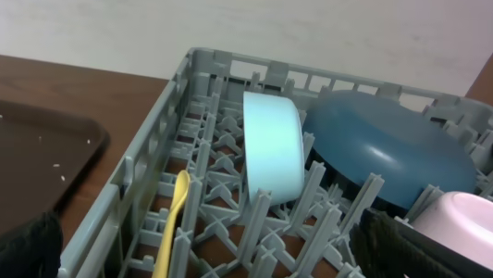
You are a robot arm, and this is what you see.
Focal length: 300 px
How much should the hand move in the plane perpendicular to the gripper's axis to point right at the yellow spoon, in centimeters?
Answer: left: 3.3, down: 12.6
How far must I translate sideways so my jaws align with the brown tray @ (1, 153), in centimeters?
Answer: left: 24.2
Distance from the jaw tips to the yellow spoon along the approach axis, in centimeters?
Answer: 8.6
how far ahead along the gripper direction is the brown tray
Answer in centimeters.
Answer: 23.5
How much does the wrist need to advance for the fingertips to be even with the light blue cup @ (275, 159), in centimeters?
Answer: 14.5
Would the gripper have to move left or right to meet the light blue cup @ (275, 159)?
Answer: right
